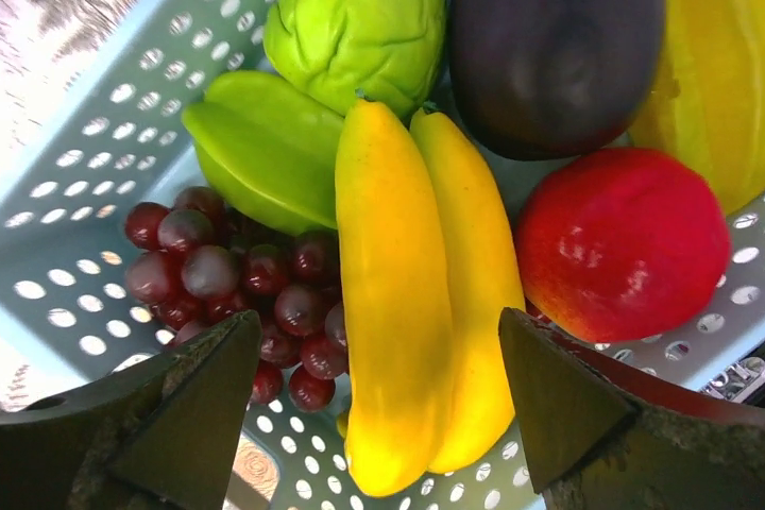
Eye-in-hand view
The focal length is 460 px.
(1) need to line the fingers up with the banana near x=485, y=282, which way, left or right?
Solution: right
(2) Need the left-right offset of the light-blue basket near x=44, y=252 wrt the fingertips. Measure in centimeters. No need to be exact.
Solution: left by 13
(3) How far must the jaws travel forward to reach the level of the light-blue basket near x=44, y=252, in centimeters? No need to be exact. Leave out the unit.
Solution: 3
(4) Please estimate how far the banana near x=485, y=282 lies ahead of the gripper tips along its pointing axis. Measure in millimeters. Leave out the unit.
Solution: 16
